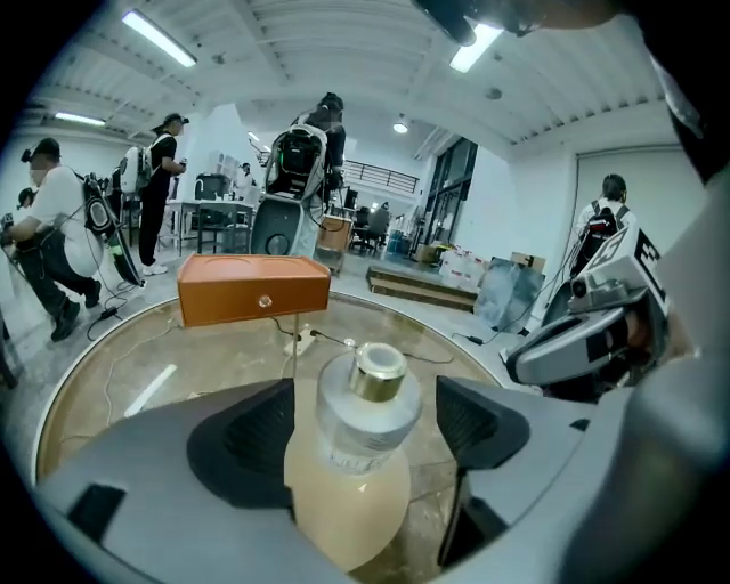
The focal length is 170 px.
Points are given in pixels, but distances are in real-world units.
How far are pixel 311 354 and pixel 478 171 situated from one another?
4644 mm

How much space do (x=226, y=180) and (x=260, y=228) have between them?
290.7cm

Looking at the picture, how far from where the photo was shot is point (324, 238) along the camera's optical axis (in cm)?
213.7

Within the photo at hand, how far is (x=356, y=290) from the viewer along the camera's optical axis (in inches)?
78.72

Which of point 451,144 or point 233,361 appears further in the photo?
point 451,144

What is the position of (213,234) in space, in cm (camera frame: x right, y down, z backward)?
(-240.2, -90.9, -212.0)

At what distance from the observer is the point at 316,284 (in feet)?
0.944

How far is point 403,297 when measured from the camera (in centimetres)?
207.2

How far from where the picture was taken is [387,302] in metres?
1.842

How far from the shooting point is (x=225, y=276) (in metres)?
0.197

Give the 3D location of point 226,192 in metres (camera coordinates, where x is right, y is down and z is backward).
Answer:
(-2.606, -1.861, -2.420)

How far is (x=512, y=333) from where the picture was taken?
68.09 inches

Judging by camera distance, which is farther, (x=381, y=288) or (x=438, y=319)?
(x=381, y=288)

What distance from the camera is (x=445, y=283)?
2600 mm

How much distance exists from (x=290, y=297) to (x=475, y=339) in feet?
5.556

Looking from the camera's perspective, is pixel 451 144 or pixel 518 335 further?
pixel 451 144

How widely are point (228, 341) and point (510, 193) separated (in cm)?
397.5

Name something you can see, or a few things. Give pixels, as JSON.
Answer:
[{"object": "round glass table", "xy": [127, 375]}, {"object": "small container", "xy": [364, 411]}]
